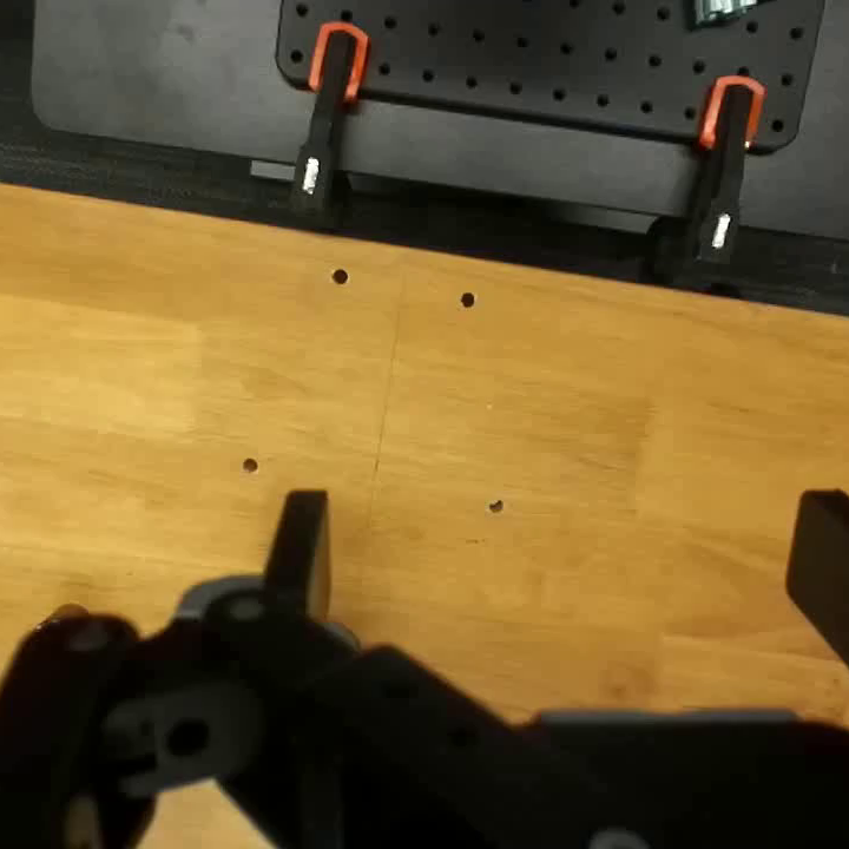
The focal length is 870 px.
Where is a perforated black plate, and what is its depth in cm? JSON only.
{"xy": [552, 60], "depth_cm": 49.2}
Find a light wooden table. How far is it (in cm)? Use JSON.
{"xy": [43, 390], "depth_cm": 55.6}
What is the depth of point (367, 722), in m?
0.086
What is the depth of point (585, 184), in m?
0.506
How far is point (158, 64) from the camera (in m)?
0.513
